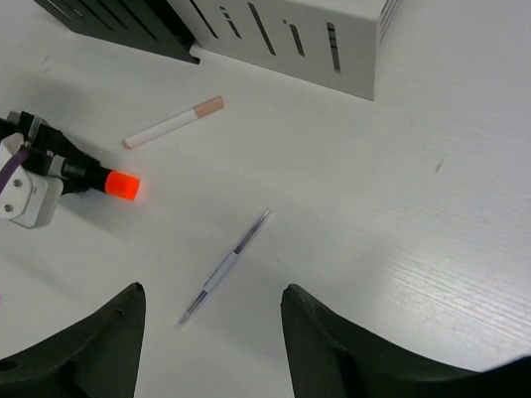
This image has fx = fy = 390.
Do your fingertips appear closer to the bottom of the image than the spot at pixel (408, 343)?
no

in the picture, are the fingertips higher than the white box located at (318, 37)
no

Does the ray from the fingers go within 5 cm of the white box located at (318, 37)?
no

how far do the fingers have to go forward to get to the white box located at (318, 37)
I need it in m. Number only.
0.216

